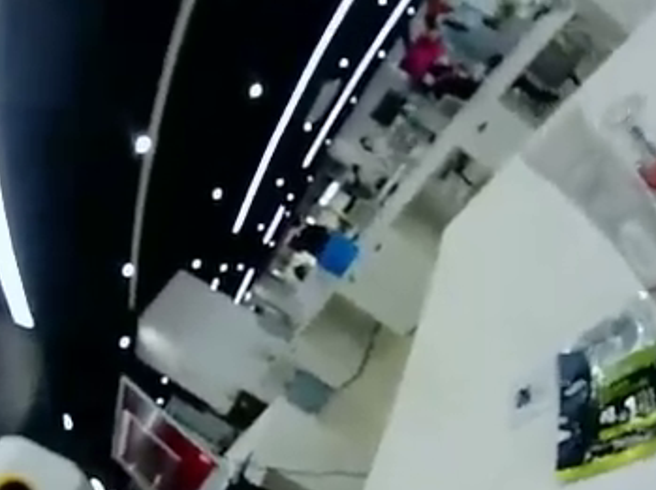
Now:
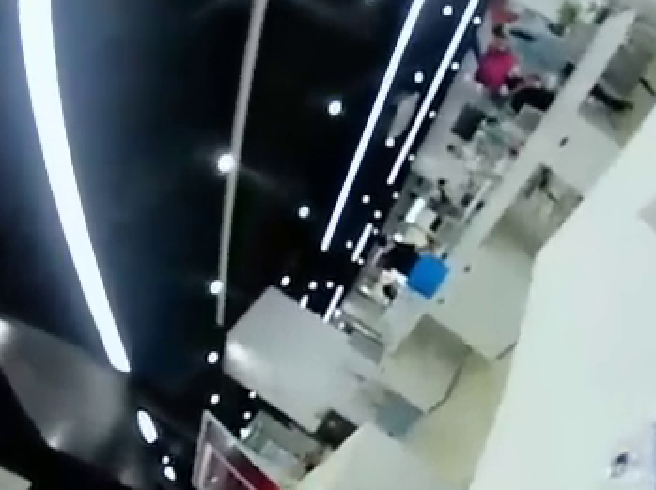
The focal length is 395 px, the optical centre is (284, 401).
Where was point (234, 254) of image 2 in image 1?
[146, 236]
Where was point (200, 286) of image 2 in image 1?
[112, 268]
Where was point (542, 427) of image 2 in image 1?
[448, 376]
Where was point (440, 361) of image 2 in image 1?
[351, 339]
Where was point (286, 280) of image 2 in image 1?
[197, 263]
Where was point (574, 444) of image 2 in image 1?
[479, 386]
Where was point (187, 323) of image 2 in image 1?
[98, 307]
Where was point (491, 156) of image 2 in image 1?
[409, 141]
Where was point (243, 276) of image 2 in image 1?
[154, 259]
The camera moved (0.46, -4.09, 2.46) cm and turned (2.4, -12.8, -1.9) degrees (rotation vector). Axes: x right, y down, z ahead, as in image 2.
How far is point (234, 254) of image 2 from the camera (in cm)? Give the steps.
Same point in image 1: (146, 236)
Lens distortion: too large to triangulate
Estimated depth ≈ 412.5 cm
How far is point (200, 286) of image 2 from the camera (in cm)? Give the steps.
Same point in image 1: (112, 268)
Lens distortion: too large to triangulate
Estimated depth ≈ 396.1 cm
